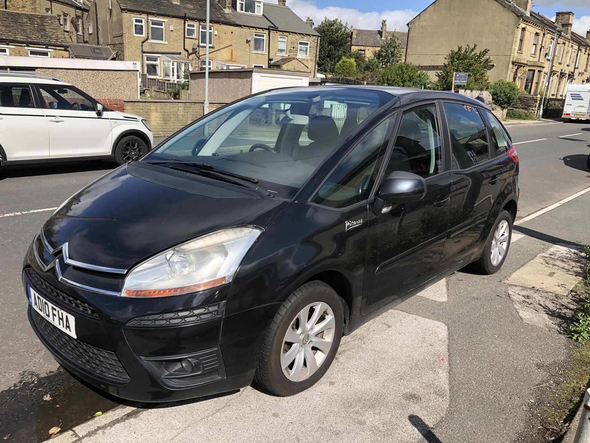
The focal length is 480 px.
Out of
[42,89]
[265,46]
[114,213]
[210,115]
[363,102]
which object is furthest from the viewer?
[265,46]

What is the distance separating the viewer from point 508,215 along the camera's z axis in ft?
16.5

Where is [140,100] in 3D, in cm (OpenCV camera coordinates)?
(-482, -377, 1488)

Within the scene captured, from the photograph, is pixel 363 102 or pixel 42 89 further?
pixel 42 89

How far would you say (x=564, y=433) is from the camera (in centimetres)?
267

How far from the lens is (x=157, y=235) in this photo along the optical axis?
8.06 ft

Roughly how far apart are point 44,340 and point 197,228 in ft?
3.66

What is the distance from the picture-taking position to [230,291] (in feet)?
7.60

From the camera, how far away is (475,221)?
4.25m

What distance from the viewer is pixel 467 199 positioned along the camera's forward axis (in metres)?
4.03

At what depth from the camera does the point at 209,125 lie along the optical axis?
405 centimetres

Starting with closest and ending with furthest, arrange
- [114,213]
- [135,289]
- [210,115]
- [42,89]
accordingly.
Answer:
1. [135,289]
2. [114,213]
3. [210,115]
4. [42,89]

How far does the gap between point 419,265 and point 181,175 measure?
1.87 m

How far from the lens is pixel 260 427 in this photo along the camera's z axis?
2.60 m

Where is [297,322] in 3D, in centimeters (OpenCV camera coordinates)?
(1, 57, 271)

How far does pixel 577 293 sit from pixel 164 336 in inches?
168

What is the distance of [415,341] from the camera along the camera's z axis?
365 centimetres

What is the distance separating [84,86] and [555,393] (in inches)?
638

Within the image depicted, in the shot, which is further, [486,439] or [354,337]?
[354,337]

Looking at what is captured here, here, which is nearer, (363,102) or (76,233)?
(76,233)

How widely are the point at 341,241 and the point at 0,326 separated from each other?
259 cm

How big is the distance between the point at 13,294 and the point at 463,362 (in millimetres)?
3593

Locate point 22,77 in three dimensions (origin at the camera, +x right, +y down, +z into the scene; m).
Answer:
(-4.73, -2.49, 8.29)
